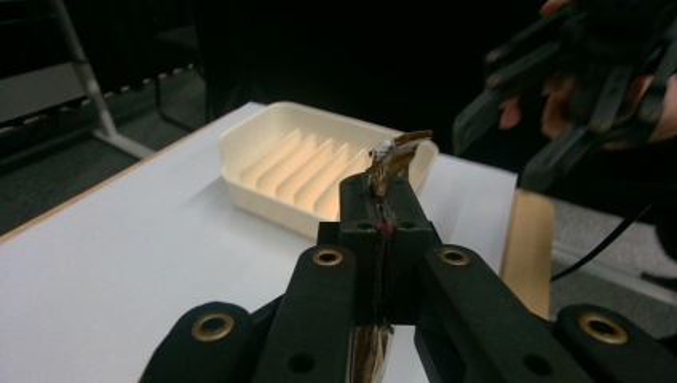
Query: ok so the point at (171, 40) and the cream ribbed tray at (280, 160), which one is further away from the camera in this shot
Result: point at (171, 40)
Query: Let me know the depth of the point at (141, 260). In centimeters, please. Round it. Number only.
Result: 37
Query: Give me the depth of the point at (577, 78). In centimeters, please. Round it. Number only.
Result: 22
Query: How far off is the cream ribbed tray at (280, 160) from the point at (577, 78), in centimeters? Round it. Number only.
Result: 30
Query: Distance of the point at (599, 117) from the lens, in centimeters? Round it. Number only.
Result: 18
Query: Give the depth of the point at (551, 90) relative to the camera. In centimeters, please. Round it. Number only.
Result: 25
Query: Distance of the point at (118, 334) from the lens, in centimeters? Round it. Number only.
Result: 30
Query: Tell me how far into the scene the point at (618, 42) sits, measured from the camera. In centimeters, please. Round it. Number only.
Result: 19
